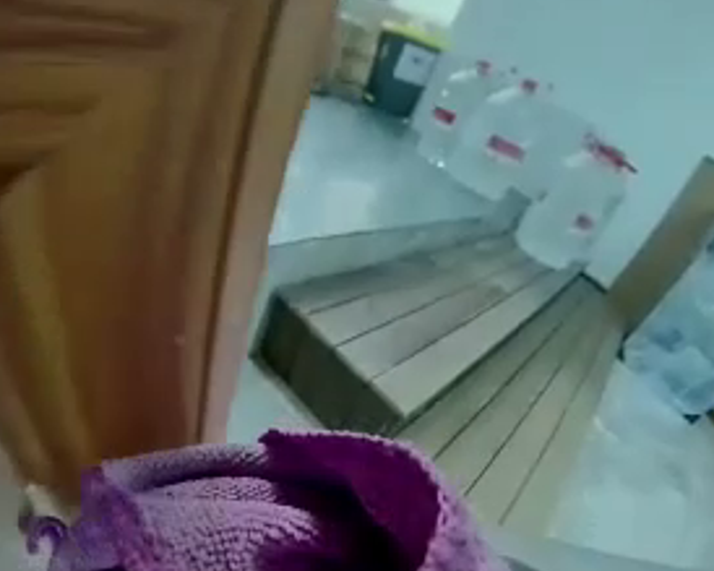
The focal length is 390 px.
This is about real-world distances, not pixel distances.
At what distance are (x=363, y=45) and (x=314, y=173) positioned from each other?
1877 millimetres

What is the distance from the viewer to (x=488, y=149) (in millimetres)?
1602

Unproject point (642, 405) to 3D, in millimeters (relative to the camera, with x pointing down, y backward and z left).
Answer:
(476, -1382, -1184)

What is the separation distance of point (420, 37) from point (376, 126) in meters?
0.784

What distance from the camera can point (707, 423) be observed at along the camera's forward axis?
1495mm

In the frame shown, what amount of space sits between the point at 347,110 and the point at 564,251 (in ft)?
4.578

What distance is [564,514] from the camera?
818mm

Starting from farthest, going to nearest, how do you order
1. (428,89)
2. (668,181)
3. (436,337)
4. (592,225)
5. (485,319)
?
(428,89) → (668,181) → (592,225) → (485,319) → (436,337)

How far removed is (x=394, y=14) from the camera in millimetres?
2571

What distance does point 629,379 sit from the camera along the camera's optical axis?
4.941 ft

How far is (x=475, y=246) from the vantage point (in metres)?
1.400

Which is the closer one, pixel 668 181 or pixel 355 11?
pixel 668 181

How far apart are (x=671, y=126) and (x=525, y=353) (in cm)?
166.3

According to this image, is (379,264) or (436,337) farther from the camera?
(379,264)

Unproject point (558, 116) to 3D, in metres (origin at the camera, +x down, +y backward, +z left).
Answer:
(-0.903, -1.884, -1.044)

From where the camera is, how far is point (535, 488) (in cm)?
72.7

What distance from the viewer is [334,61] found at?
2.439 meters
